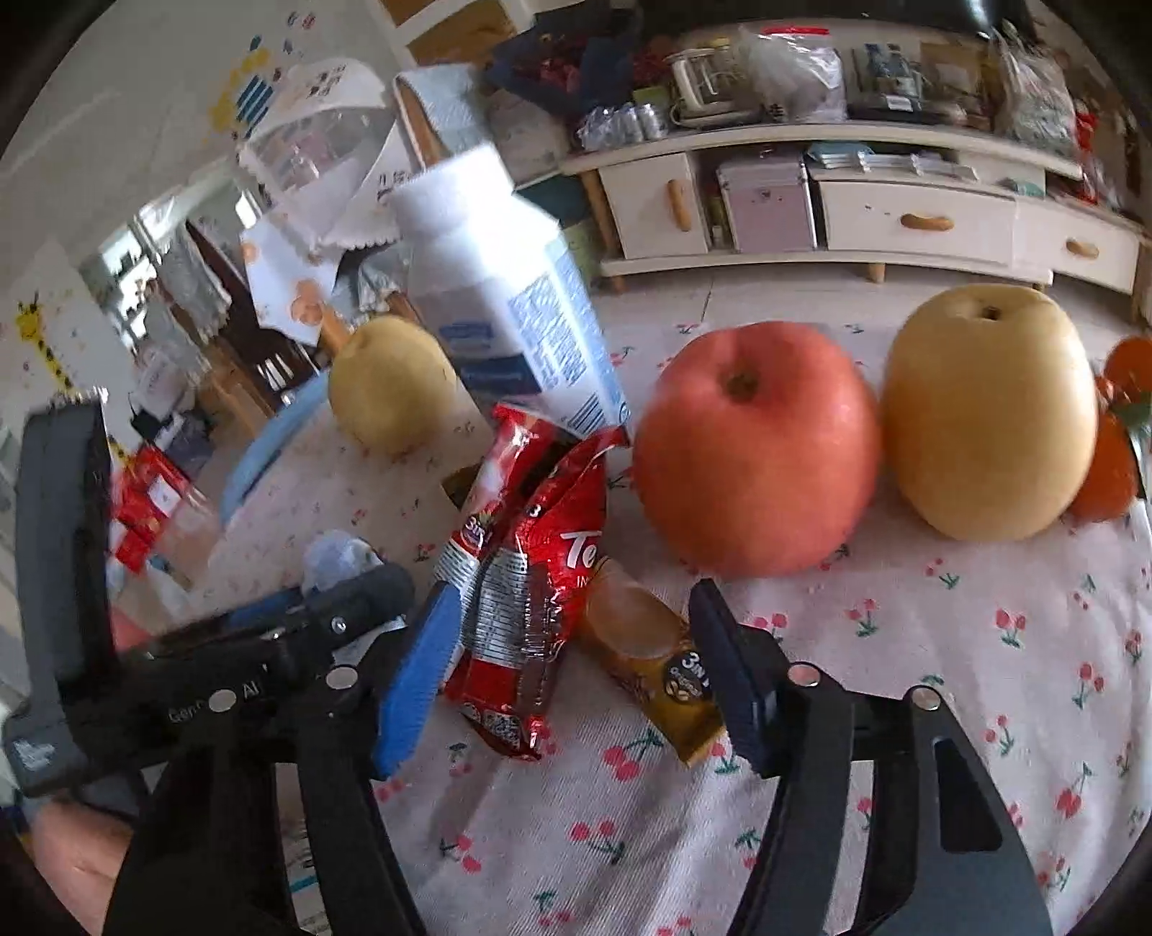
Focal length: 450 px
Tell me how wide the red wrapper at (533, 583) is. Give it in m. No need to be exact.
It's about 0.03 m across.
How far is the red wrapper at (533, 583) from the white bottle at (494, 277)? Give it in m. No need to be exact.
I'd say 0.09 m.
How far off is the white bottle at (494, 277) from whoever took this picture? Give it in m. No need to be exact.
Roughly 0.13 m.
